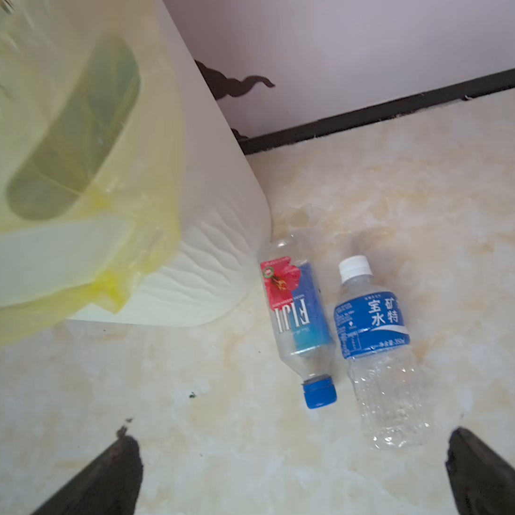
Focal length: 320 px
Of the white cap seen at <355, 268> and the bin seen at <206, 245>, the object closer to the gripper's fingertips is the bin.
the on-screen vertical direction for getting the white cap seen at <355, 268> to the blue cap seen at <320, 392> is down
Relative to the blue cap seen at <320, 392>, the bin seen at <206, 245> is on the left in the image.
